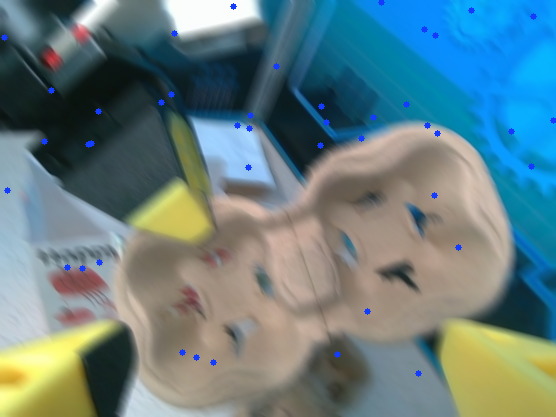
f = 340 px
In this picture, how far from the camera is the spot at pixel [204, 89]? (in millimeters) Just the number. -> 915
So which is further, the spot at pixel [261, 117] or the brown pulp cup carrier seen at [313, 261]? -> spot at pixel [261, 117]
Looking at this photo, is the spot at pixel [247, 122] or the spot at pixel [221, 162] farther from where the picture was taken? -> spot at pixel [247, 122]
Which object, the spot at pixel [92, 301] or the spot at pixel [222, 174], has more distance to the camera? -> spot at pixel [222, 174]
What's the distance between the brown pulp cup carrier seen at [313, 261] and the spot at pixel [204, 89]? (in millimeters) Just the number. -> 848
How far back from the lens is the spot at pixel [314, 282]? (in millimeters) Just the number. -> 176
